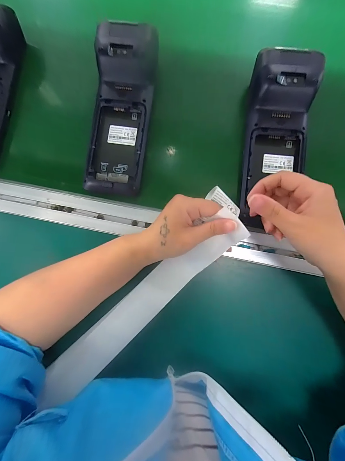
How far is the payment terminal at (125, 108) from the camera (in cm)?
29.9
